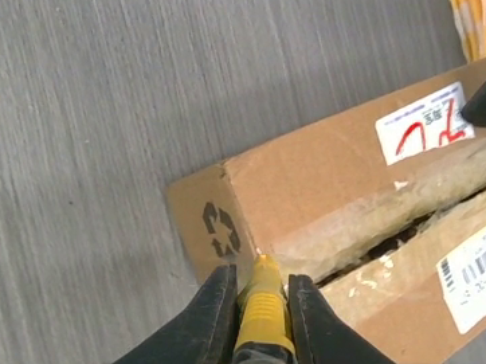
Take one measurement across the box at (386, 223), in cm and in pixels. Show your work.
Real span ≈ 14.5 cm
Opposite edges: (340, 113), (443, 360)
Span in the image = √((443 − 340)² + (360 − 113)²) = 268 px
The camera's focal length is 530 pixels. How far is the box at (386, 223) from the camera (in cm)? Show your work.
Depth = focal length × real span ÷ span in the image = 530 × 14.5 ÷ 268 = 28.7 cm
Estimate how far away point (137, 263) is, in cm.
30.6
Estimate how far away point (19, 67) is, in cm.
28.3
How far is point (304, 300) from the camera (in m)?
0.11
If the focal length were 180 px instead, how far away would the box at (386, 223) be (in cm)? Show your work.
Depth = focal length × real span ÷ span in the image = 180 × 14.5 ÷ 268 = 9.7 cm
